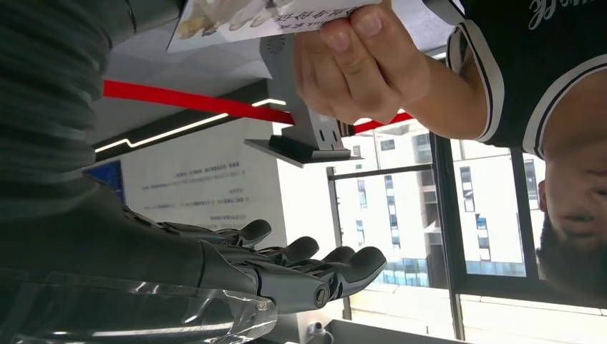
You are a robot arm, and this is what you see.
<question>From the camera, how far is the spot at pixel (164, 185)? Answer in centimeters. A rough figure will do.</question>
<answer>about 415 cm</answer>
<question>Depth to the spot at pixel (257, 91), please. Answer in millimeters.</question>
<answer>about 3590 mm</answer>
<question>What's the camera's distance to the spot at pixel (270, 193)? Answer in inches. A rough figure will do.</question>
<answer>about 131 in</answer>
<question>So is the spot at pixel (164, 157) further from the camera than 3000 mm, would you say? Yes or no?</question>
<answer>yes</answer>
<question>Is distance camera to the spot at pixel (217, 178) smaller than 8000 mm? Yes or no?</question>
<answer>yes</answer>
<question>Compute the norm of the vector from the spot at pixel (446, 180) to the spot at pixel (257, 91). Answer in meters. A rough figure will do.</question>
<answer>about 2.34 m</answer>
